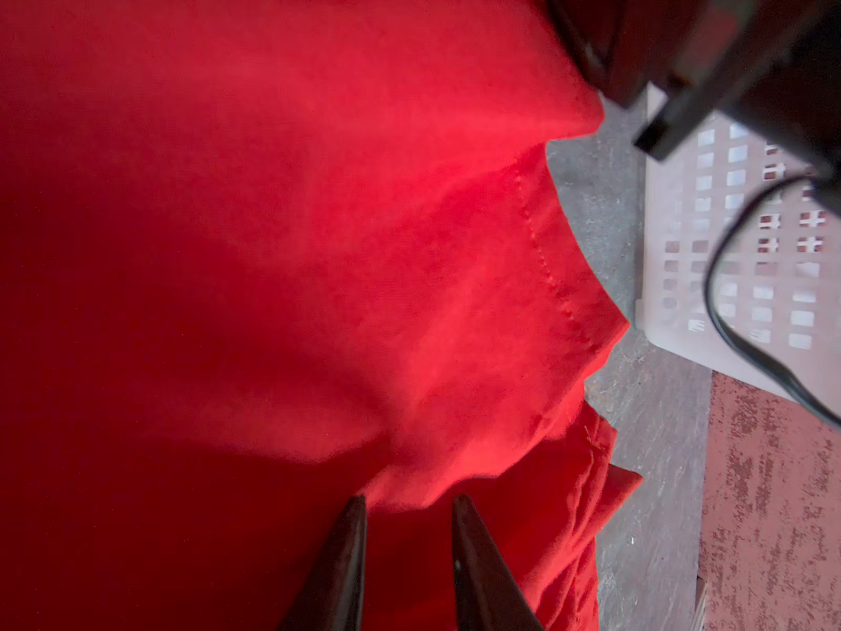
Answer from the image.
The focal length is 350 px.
How should I move — left/right, up/down — so the gripper aims at the white perforated basket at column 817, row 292 in millimeters?
Answer: right by 211, up by 15
For this image, determine the depth of the white perforated basket. Give it in millimeters. Digits only.
Answer: 181
